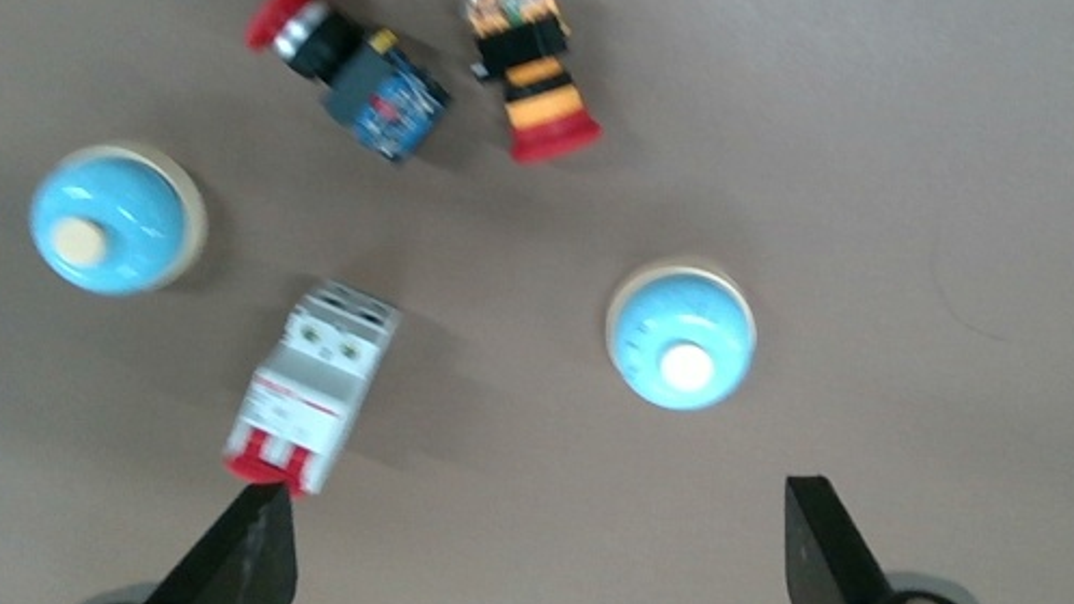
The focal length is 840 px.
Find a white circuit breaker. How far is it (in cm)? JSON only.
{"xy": [309, 391], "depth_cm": 32.1}
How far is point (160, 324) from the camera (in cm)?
38.3
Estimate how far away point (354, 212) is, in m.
0.367
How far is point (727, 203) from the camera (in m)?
0.363
